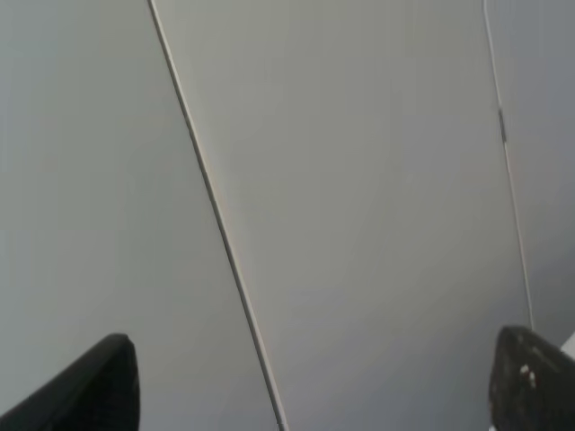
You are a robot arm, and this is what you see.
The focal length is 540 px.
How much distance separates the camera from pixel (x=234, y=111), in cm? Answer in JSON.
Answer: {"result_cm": 45.1}
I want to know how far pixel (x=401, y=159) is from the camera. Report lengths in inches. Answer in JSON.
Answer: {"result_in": 22.0}
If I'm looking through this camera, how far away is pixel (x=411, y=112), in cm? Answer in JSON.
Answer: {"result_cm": 55.8}
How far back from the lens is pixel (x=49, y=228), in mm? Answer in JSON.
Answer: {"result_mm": 387}
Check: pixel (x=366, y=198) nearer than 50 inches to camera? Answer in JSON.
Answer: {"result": true}
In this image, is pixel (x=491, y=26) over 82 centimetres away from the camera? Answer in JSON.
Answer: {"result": false}
